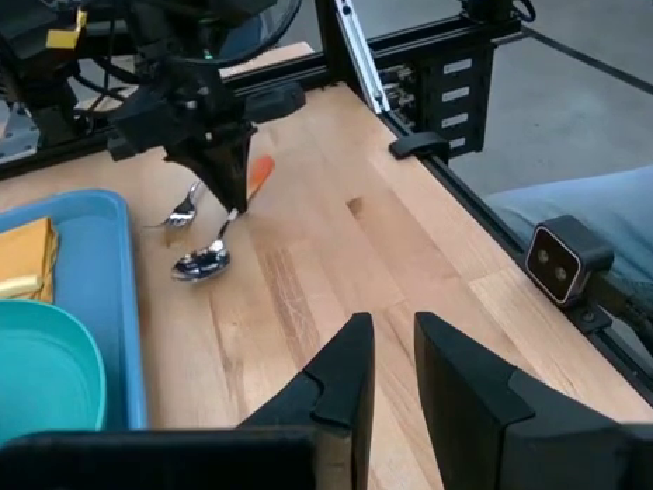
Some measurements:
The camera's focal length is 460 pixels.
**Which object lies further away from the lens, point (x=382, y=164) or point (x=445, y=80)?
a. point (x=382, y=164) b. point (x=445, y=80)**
b

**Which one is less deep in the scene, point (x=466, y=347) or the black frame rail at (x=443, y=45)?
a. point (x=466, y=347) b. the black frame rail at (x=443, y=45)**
a

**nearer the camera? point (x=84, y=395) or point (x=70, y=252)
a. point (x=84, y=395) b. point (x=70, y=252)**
a

